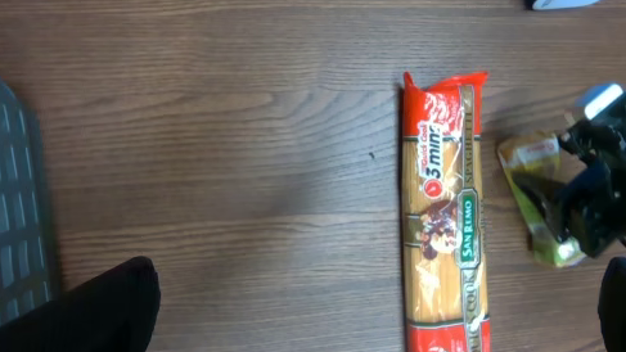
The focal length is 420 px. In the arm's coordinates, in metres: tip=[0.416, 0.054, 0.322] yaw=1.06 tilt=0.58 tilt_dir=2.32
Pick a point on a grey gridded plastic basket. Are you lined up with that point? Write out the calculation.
Grey gridded plastic basket: at (7, 265)
Spot straight below the gripper: (305, 198)
Gap right in the image ≈ -0.206 m
Gap up in the image ≈ -0.039 m
Image right, in the arm's axes = (cos(yaw), sin(yaw)) = (cos(1.06), sin(1.06)) = (0.489, 0.872)
Image up, in the arm's axes = (-sin(yaw), cos(yaw)) = (-0.872, 0.489)
Move = gap right × image right + gap up × image up = -0.206 × (0.489, 0.872) + (-0.039) × (-0.872, 0.489) = (-0.067, -0.199) m
New position = tip + move = (0.416, 0.054) + (-0.067, -0.199) = (0.349, -0.145) m
Distance to move = √((-0.067)² + (-0.199)²) = 0.210 m
Lined up (within 0.02 m)? 0.210 ≥ 0.02, so no
